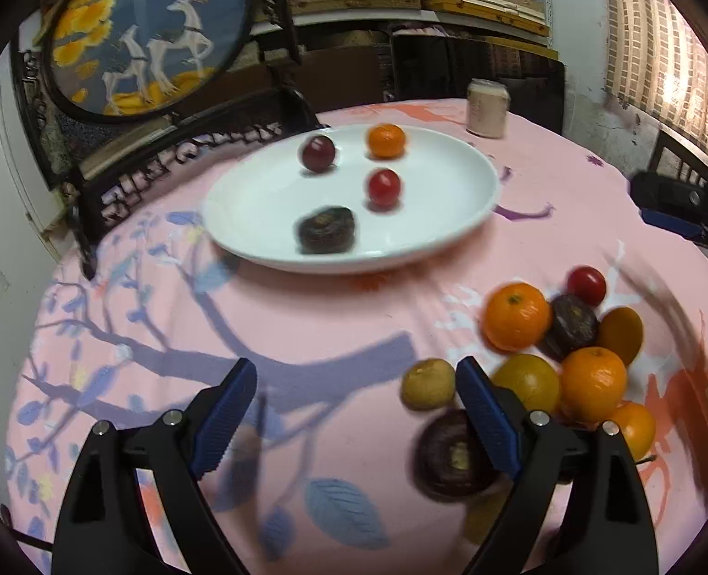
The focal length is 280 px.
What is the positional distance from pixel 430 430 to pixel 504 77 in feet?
7.136

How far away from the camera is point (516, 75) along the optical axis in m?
1.204

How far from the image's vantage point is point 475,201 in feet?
0.657

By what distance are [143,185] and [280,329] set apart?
32.3 centimetres

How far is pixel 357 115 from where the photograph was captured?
453 millimetres

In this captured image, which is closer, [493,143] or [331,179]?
[331,179]

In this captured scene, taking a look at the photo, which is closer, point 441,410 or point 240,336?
point 441,410

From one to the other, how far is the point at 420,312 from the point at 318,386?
7.1 cm

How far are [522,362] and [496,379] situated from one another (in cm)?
1.4

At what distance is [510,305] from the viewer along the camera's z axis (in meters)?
0.126

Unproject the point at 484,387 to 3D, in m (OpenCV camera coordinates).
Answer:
(0.046, 0.036, 0.088)

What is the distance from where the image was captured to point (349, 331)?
0.157 meters

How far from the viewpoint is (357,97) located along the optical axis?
92.9 centimetres

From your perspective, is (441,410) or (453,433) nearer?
(453,433)

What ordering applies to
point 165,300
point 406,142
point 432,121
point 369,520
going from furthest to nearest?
point 432,121 > point 406,142 > point 165,300 > point 369,520

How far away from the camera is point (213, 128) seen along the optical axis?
0.311m

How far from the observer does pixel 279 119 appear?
1.223ft

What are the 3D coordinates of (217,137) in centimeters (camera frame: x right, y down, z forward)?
(-19.5, -21.3, 32.8)

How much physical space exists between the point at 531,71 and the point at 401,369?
1946 millimetres

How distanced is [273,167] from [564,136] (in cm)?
164.3

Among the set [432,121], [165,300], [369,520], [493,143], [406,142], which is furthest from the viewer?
[432,121]

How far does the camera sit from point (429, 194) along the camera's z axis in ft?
0.774

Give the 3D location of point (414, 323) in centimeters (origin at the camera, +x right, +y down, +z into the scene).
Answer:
(3.4, 2.0, 15.6)
